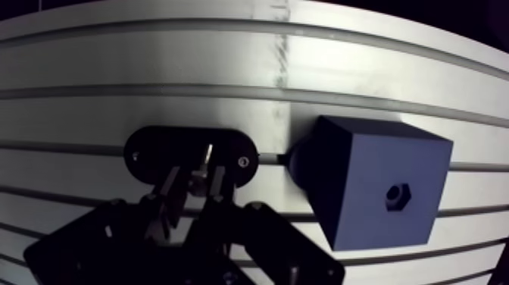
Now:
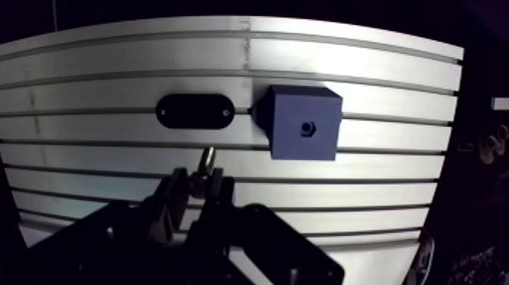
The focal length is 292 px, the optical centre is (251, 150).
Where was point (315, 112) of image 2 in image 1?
[411, 167]
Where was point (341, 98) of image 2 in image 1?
[450, 142]
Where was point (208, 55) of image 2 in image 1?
[216, 61]
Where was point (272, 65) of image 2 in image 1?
[323, 83]
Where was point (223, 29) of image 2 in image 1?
[244, 18]
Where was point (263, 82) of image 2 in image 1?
[307, 110]
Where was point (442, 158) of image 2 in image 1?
out of view
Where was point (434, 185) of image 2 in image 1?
[502, 246]
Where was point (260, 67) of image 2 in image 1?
[302, 84]
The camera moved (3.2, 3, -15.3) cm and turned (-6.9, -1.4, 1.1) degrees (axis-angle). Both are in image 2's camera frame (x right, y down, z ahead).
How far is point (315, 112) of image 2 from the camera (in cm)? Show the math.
In image 1: (411, 167)
Lens distortion: too large to triangulate
Estimated depth ≈ 30.6 cm
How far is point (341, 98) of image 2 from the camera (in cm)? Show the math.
In image 1: (450, 142)
Lens distortion: too large to triangulate
Estimated depth ≈ 30.1 cm
